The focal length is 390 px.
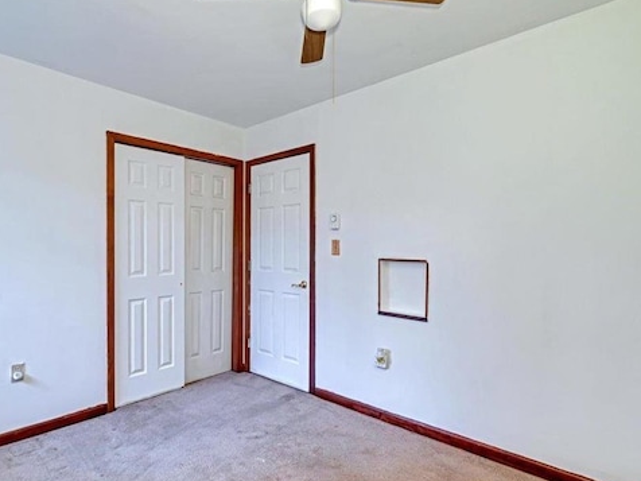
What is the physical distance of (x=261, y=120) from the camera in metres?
3.59

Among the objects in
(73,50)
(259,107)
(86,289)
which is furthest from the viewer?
(259,107)

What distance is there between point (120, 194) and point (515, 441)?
303 cm

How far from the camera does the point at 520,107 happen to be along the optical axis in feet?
7.71

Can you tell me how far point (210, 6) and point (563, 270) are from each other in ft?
7.31

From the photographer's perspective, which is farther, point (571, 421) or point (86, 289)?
point (86, 289)

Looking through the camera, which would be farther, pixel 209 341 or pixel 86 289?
pixel 209 341

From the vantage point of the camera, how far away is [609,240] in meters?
2.10

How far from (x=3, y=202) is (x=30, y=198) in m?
0.15

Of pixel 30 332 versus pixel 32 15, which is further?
pixel 30 332

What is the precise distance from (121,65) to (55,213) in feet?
3.50

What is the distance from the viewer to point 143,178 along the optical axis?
9.87 feet

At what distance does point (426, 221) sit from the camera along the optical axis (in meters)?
2.68

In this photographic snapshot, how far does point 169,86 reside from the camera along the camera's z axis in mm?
2787

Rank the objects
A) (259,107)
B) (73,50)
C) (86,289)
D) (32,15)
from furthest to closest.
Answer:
(259,107), (86,289), (73,50), (32,15)

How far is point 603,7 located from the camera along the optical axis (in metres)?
2.12

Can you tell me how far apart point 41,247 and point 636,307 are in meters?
3.33

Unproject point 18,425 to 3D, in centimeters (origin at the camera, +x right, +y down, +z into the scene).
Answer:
(-190, 116, 226)

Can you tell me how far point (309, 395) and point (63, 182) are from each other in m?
2.43

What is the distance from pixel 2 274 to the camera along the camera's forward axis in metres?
2.22

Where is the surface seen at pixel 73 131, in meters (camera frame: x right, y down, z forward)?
(-1.71, -0.75, 2.56)

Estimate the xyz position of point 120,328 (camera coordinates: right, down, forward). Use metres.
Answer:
(-1.53, 0.67, 2.85)

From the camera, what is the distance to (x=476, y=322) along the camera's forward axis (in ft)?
8.09
